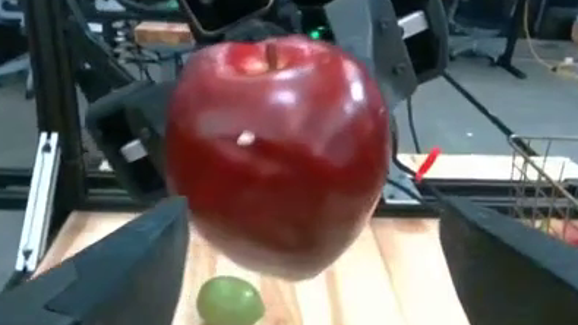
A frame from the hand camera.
A rope from the camera is just long enough to reach the red apple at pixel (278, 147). Would it reach the green lime too?
=> No.
Which direction, left or right, do you sweep the green lime to get it closer to the gripper, as the camera sees it?
=> Right.
Would the red apple lead if the green lime and the red apple got reeled in toward the camera together?
=> Yes.
A curtain is raised over the photo from its bottom edge. Which of the red apple or the green lime gets covered first?
=> The green lime.
